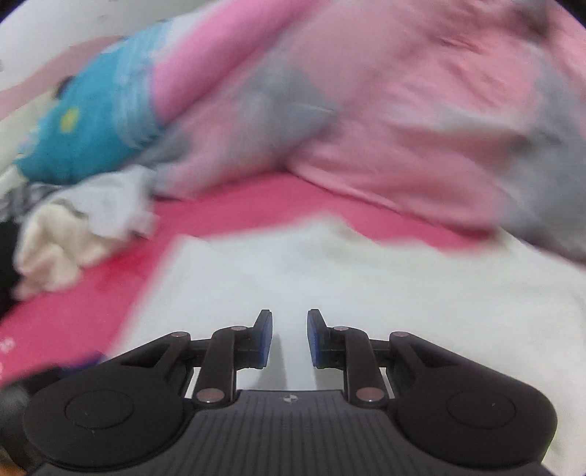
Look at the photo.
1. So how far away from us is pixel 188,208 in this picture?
13.6 inches
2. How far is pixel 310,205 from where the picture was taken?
11.6 inches
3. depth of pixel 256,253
9.1 inches
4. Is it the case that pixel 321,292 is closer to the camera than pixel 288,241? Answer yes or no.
yes
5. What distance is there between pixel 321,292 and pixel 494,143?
8.2 inches
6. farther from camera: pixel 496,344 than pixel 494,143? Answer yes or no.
no
